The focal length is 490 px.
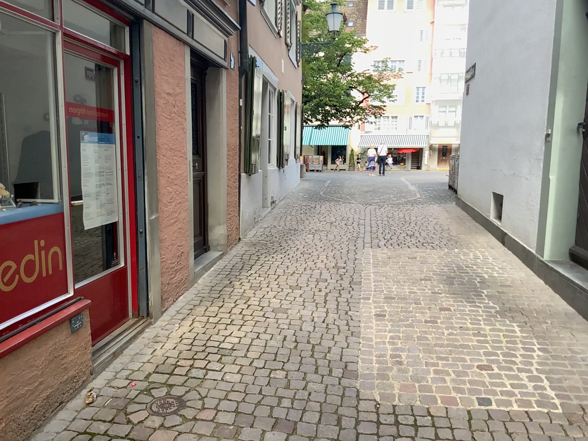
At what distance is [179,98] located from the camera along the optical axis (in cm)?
391

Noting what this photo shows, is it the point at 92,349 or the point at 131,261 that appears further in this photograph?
the point at 131,261

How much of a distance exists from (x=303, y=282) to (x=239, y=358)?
5.29 ft

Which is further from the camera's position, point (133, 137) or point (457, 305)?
point (457, 305)

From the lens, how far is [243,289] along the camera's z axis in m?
4.35

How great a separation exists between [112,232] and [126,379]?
1144 mm

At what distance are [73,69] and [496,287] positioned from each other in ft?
13.0

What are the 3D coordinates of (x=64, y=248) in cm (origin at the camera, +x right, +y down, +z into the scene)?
(-123, 15, 268)

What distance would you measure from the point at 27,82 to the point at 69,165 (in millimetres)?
1190

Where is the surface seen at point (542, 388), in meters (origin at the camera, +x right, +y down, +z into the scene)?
(1.41, 0.93, 2.71)

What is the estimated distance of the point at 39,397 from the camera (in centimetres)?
229

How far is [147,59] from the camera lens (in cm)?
341

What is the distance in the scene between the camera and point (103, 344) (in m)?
3.11

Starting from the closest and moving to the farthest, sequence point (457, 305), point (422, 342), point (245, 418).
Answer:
point (245, 418), point (422, 342), point (457, 305)

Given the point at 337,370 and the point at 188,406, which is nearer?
the point at 188,406

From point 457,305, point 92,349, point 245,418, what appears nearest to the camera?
point 245,418

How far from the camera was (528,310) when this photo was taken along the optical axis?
12.8 ft

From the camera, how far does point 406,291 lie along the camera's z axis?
171 inches

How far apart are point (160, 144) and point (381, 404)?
7.82 ft

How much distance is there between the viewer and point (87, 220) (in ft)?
9.61

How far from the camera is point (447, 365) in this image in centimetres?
300

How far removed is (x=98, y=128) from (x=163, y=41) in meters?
0.99

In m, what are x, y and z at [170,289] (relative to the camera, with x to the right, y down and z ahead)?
(-0.95, 0.55, 3.91)
